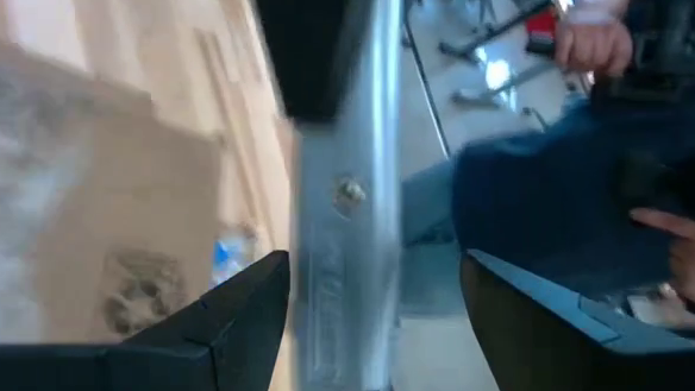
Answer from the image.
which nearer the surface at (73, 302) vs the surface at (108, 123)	the surface at (73, 302)
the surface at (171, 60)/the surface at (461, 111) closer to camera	the surface at (171, 60)
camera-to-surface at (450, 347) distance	1.89 m
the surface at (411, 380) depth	1.66 m
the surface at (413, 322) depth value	1.77 m
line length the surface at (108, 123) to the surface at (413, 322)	1.76 m
